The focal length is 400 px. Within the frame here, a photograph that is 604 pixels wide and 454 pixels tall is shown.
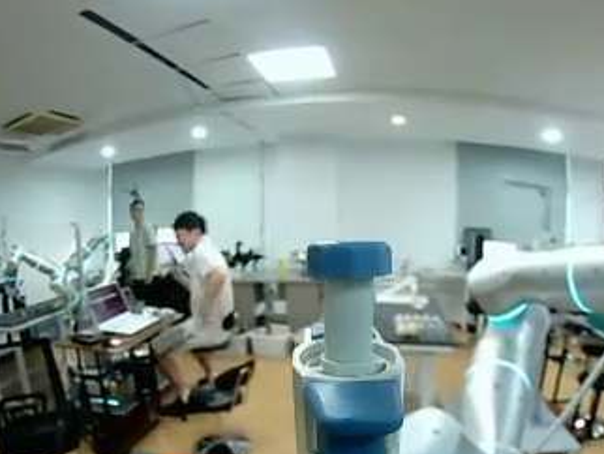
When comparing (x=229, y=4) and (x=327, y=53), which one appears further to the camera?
(x=327, y=53)

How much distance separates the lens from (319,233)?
5414 mm

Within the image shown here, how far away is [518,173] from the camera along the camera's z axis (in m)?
4.953

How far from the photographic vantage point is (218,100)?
397.8 cm

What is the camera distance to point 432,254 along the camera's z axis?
5.162 metres

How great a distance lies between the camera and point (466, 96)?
3.551m

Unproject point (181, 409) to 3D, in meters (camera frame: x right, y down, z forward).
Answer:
(-0.875, 1.221, 2.475)

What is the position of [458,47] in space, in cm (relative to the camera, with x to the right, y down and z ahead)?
(108.8, -141.1, 262.0)

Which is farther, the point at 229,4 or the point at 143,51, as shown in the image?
the point at 143,51

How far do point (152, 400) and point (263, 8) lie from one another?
8.912 ft

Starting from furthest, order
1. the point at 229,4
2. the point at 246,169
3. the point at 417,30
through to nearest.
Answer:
1. the point at 246,169
2. the point at 417,30
3. the point at 229,4

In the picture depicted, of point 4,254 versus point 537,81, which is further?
point 4,254

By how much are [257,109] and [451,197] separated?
2773mm

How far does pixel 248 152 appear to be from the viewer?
5727 mm

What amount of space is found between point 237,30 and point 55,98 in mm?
1872

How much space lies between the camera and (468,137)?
490.2 centimetres

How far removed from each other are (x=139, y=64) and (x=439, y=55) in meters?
2.294

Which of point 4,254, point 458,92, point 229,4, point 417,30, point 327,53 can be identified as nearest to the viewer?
point 229,4

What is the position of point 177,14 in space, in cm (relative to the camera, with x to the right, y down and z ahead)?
(-78.3, -137.6, 216.0)

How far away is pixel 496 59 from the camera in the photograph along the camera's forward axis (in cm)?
267.6

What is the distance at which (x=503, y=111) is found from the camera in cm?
356.3

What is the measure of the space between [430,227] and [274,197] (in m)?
2.148

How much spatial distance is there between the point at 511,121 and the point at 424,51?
5.683 feet
